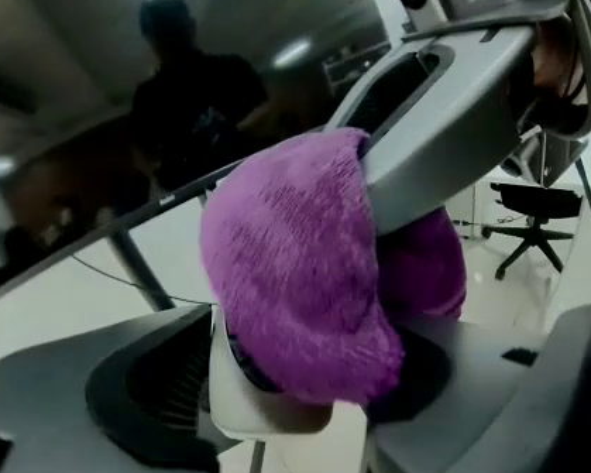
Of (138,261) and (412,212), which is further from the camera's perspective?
(138,261)

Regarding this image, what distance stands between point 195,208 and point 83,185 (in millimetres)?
236

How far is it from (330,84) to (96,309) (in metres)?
0.684

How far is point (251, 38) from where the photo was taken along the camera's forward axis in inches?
9.41

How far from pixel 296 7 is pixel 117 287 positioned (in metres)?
0.671

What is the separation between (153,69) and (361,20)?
47.7 cm

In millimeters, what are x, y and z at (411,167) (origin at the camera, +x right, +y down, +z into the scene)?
(40, -22, 65)

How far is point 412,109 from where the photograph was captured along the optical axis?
0.071m

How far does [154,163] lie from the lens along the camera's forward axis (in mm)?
231

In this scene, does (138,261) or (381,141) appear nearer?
(381,141)

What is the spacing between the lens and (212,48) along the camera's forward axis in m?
0.216

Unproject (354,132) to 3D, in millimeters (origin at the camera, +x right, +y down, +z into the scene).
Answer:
(27, -45, 85)

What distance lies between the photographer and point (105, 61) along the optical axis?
149 millimetres

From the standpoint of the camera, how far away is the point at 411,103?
73mm

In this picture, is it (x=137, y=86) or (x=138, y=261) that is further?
(x=138, y=261)

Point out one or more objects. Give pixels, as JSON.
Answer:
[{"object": "cloth", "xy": [298, 270]}, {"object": "white remote control", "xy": [265, 398]}]

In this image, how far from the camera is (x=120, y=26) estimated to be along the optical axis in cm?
13.8

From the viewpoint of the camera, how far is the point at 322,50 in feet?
1.010
